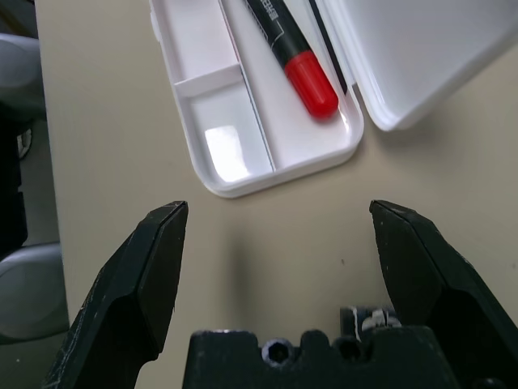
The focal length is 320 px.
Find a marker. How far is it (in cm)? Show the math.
Position in the image: (286, 40)
Edge pixels: (279, 63), (308, 46)
Size in pixels = √((308 − 279)² + (63 − 46)²) = 34 px
Real size ≈ 1.6 cm
Depth = focal length × real size / size in pixels = 320 × 1.6 / 34 = 15.1 cm
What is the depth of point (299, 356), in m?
0.060
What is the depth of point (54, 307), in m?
0.304
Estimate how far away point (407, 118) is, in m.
0.123
